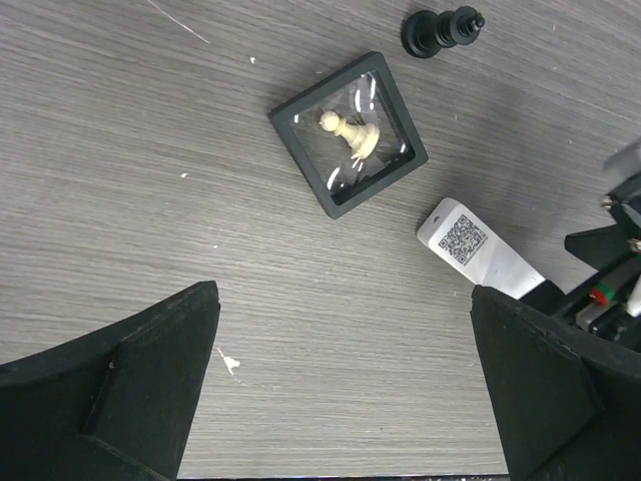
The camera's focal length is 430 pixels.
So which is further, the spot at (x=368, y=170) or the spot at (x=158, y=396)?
The spot at (x=368, y=170) is deeper.
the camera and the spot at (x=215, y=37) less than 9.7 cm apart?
no
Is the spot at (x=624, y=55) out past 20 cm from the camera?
yes
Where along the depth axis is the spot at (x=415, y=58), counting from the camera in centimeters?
25.4 cm or so.
